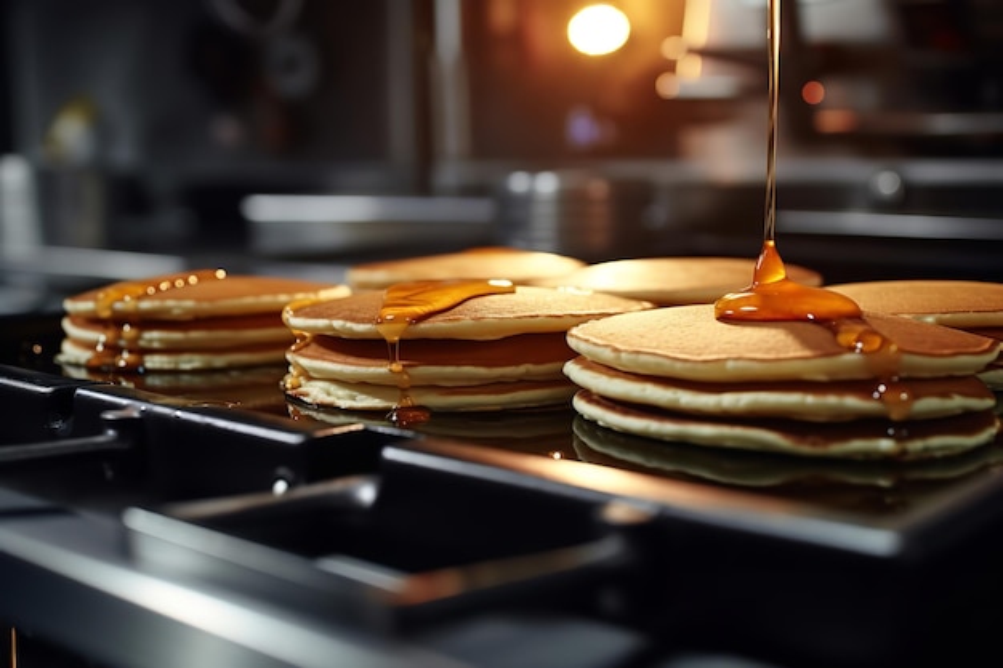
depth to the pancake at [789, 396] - 53 centimetres
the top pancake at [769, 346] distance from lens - 54 centimetres
